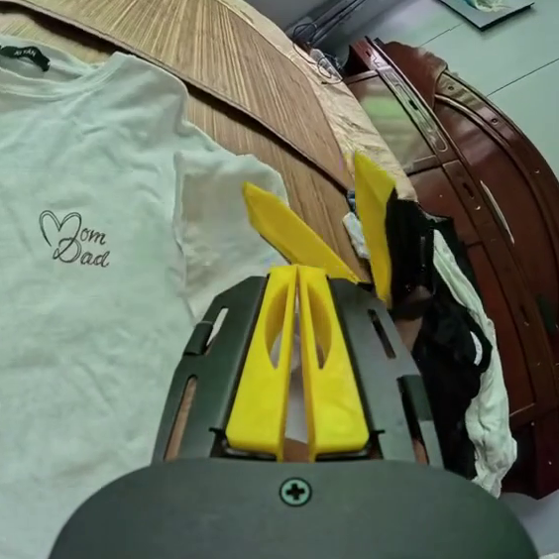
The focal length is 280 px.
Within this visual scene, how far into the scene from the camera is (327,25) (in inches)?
78.07

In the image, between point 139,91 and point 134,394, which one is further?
point 139,91

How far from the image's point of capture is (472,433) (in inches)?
24.75

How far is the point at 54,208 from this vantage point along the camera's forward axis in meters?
0.216

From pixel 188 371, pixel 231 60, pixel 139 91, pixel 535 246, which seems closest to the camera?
pixel 188 371

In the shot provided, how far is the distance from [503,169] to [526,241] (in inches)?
17.97

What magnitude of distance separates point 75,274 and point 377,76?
2.213 metres

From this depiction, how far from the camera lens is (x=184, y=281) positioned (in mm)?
305

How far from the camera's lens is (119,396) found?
0.677 feet

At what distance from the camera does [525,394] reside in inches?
35.69

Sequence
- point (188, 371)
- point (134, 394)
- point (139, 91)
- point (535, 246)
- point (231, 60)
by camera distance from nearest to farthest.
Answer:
point (188, 371)
point (134, 394)
point (139, 91)
point (231, 60)
point (535, 246)

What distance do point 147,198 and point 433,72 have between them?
91.48 inches

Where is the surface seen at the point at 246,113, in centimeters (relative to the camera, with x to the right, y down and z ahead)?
(-7.7, -36.5, 55.5)

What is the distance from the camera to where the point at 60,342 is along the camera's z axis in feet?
0.614

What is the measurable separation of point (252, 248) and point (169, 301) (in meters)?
0.156

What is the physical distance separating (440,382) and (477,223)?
3.272ft

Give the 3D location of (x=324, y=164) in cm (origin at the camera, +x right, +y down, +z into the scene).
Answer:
(13.3, -34.7, 79.4)

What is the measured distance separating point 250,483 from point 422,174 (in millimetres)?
1620

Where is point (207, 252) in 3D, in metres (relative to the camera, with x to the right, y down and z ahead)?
(-0.090, -0.034, 0.344)

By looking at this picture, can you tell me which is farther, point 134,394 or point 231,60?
point 231,60

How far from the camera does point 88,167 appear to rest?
0.836 feet

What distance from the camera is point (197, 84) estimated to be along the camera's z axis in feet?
1.453

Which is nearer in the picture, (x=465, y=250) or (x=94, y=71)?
(x=94, y=71)
